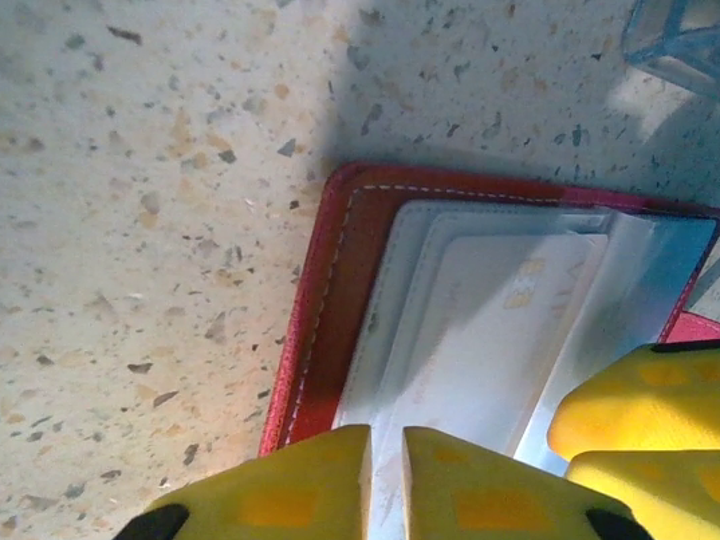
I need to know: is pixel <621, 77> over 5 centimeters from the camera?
Yes
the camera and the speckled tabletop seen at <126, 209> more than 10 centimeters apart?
No
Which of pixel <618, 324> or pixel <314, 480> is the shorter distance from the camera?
Pixel <314, 480> is nearer the lens.
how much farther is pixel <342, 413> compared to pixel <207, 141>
It's 3.5 centimeters farther away.
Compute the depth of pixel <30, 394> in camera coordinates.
It's 6.8 centimeters away.
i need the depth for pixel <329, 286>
Looks like 8.4 centimeters.
